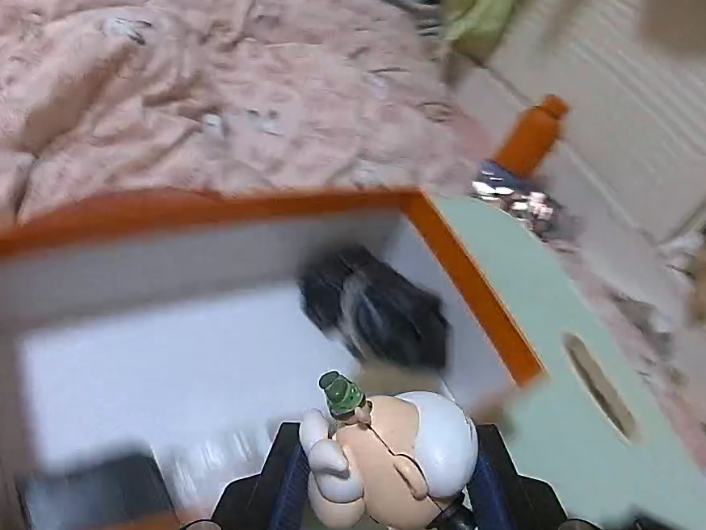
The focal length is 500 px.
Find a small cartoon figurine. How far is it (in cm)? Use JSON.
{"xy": [397, 462], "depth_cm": 10.3}
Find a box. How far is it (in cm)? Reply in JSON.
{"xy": [137, 320], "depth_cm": 22.8}
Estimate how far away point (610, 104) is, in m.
0.778
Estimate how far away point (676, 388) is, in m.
0.745
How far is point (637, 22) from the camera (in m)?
0.681
